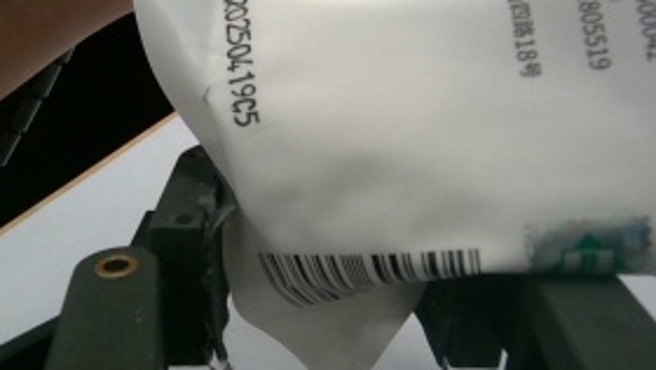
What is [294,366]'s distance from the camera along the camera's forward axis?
21.7cm

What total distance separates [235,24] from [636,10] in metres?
0.053

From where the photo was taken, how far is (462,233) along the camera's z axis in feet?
0.237

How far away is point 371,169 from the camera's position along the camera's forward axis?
0.235 ft

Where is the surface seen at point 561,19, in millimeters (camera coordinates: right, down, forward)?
(31, -22, 70)

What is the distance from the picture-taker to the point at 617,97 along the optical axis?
70 mm

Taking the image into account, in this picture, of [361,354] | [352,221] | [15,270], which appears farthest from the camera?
[15,270]

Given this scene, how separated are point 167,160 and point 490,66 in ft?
1.163

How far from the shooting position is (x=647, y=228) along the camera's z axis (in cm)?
7.1

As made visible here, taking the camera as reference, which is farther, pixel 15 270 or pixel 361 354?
pixel 15 270

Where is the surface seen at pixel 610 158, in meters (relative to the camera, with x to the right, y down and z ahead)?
(0.036, -0.004, 0.070)

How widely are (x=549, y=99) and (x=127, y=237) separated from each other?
0.295 metres

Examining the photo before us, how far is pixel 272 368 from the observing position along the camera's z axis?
0.218 metres

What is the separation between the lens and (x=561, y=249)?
0.072 m

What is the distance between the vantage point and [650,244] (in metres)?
0.071

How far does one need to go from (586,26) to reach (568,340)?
0.040 metres

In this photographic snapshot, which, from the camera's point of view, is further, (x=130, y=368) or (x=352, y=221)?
(x=352, y=221)

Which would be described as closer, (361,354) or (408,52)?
(408,52)

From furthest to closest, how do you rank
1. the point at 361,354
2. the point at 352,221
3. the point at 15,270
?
the point at 15,270 → the point at 361,354 → the point at 352,221

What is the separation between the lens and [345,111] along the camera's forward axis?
2.77 inches

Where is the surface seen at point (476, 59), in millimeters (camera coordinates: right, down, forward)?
(20, -17, 71)

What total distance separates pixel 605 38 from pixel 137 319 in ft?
0.229

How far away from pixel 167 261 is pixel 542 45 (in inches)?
2.42
